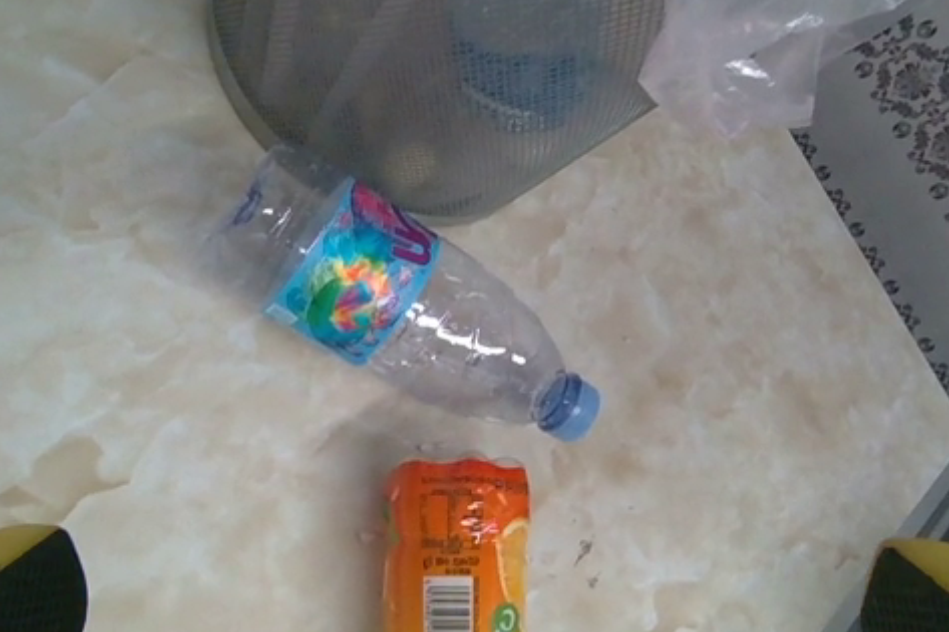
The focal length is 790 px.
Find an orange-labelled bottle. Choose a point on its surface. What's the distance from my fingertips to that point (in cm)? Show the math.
Where the fingertips would meet: at (472, 571), depth ≈ 9.4 cm
Orange-labelled bottle: at (456, 608), depth ≈ 30.0 cm
Ahead = object depth - fingertip depth = 30.0 - 9.4 = 20.6 cm
Right of the fingertips ≈ -0.4 cm
Down from the fingertips ≈ 9.0 cm
Distance = sqrt(ahead^2 + right^2 + down^2) = sqrt(20.6^2 + (-0.4)^2 + 9.0^2) = 22.5 cm
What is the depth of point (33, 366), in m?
0.310
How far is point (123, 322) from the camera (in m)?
0.333
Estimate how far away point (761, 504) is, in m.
0.481
